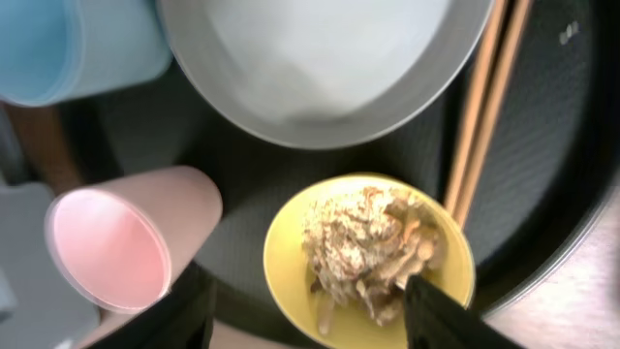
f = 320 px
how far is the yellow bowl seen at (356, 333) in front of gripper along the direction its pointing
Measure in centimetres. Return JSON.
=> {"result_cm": 7.2}
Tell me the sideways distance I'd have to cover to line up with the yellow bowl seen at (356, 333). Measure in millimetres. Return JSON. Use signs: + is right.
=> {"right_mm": 32}
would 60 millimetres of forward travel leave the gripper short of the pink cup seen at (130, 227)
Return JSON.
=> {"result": true}
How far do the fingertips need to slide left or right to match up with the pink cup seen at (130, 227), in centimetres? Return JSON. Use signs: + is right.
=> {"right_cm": -11.7}
